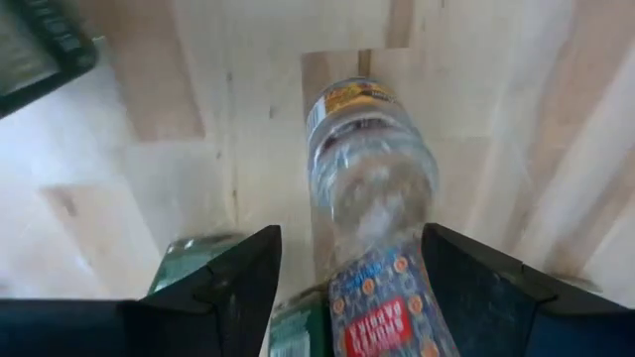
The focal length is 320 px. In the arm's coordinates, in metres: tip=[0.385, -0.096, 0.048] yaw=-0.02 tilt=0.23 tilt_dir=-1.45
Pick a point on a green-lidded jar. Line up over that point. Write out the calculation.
Green-lidded jar: at (301, 338)
Spot straight below the gripper: (338, 165)
Offset right in the image ~ -0.020 m
Offset up in the image ~ -0.094 m
Image right, in the arm's axes = (cos(yaw), sin(yaw)) = (cos(-0.02), sin(-0.02)) = (1.000, -0.020)
Image up, in the arm's axes = (-sin(yaw), cos(yaw)) = (0.020, 1.000)
Move = offset right * image right + offset up * image up = -0.020 * (1.000, -0.020) + (-0.094) * (0.020, 1.000) = (-0.022, -0.094) m
Goal = tip + move = (0.385, -0.096) + (-0.022, -0.094) = (0.363, -0.190) m
Distance to move = sqrt((-0.022)**2 + (-0.094)**2) = 0.097 m
Lined up before the move (within 0.02 m)? 0.097 >= 0.02, so no
